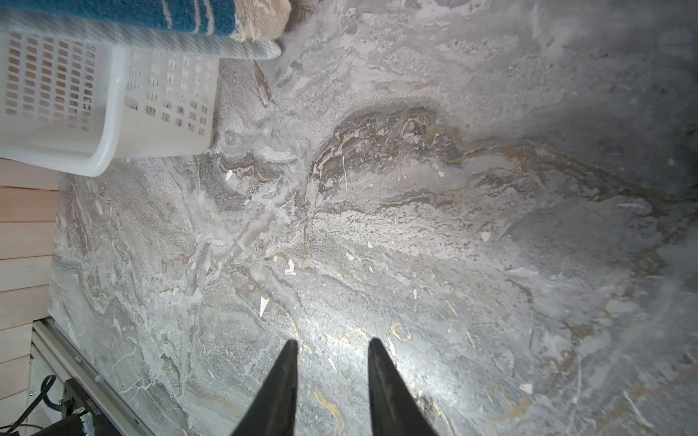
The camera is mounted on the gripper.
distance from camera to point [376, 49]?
The camera is 0.188 m from point [376, 49].
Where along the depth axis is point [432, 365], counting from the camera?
The camera is 0.167 m from point [432, 365].
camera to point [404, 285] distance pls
The camera is 0.176 m from point [404, 285].
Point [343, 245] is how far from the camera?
Estimated at 0.198 m.
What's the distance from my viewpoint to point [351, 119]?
0.196 m from the camera.
